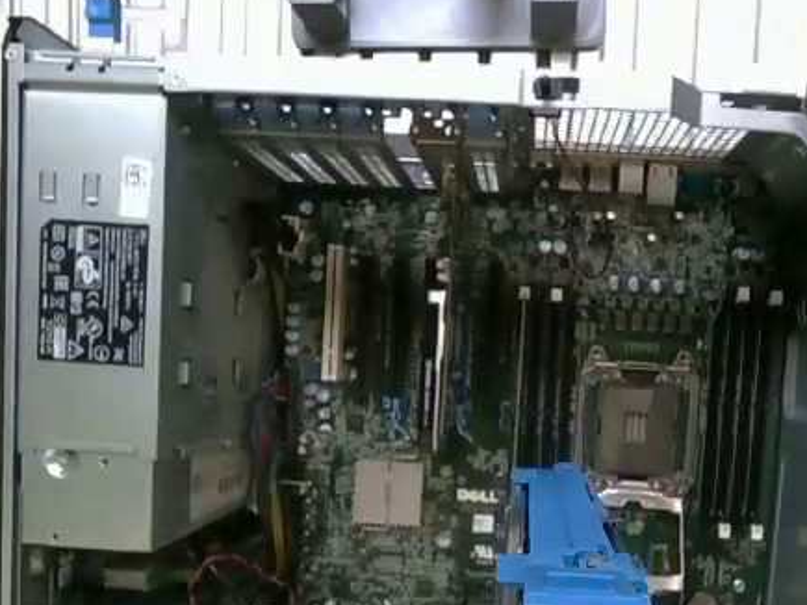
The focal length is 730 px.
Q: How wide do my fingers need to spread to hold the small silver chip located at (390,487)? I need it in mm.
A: 44mm
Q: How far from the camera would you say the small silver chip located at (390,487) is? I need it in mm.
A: 475mm
